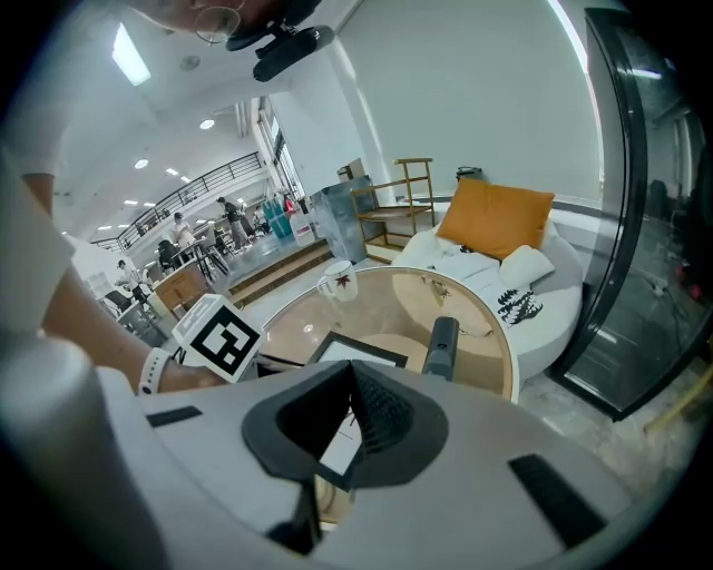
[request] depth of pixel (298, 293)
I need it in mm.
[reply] 1587
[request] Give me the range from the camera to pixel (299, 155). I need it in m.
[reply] 2.537
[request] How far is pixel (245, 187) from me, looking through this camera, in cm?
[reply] 528.9
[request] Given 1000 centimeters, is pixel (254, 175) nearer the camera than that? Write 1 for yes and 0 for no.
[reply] 1
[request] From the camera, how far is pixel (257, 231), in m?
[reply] 5.610
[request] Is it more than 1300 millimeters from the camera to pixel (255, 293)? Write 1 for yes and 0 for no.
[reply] 1
